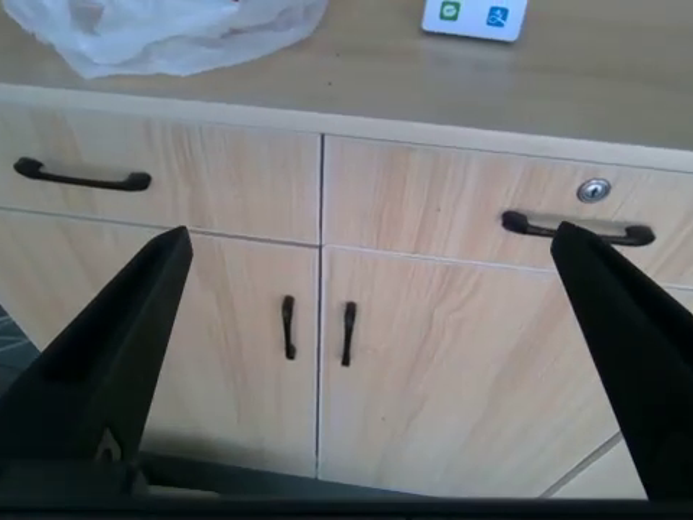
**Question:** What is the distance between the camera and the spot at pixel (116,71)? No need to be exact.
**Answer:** Depth: 35 cm.

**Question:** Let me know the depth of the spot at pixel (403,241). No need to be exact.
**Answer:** That's 44 cm.

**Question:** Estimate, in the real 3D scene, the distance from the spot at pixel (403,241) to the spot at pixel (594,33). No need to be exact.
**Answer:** roughly 28 cm

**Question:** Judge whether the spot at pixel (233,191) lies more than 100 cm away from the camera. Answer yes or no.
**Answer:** No.

